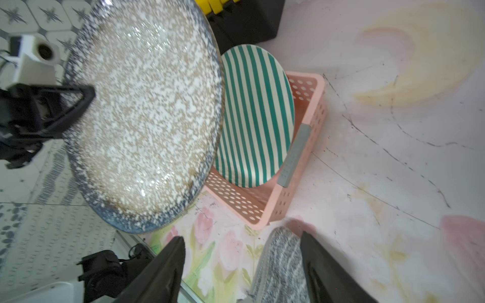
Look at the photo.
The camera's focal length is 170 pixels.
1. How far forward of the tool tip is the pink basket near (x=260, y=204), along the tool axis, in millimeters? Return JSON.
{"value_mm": 173}
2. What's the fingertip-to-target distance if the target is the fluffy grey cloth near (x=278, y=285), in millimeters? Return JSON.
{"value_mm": 191}
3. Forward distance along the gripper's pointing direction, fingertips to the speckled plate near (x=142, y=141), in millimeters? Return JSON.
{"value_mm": 121}
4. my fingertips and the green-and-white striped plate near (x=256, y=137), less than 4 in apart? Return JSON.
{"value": false}
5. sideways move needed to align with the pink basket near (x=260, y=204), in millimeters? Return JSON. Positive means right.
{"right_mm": 35}
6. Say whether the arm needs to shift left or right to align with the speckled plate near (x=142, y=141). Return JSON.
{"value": "left"}
